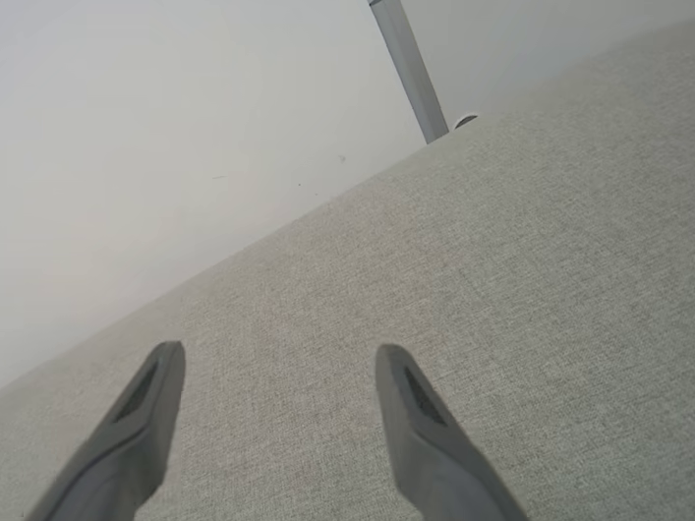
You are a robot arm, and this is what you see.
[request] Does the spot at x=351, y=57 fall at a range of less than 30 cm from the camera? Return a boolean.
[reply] false
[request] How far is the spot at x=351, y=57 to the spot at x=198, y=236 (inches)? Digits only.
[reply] 11.5
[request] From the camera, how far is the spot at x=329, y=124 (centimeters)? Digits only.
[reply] 59.4
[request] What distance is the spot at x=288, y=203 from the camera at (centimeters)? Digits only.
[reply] 63.4
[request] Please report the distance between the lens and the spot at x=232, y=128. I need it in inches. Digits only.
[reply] 22.4
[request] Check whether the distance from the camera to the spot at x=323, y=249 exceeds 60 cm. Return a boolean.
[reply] false
